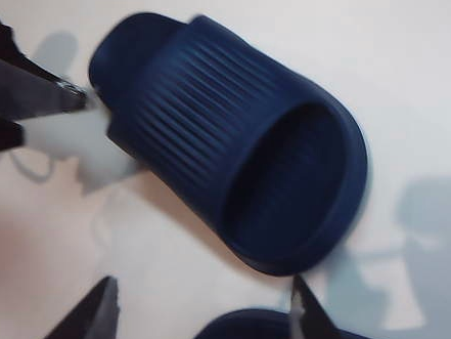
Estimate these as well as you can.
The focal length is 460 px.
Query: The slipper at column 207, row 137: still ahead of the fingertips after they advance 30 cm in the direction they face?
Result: nope
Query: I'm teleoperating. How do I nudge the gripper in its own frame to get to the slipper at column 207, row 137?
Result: left by 1.7 cm / down by 6.8 cm / forward by 14.7 cm
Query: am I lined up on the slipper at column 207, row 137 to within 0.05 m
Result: nope
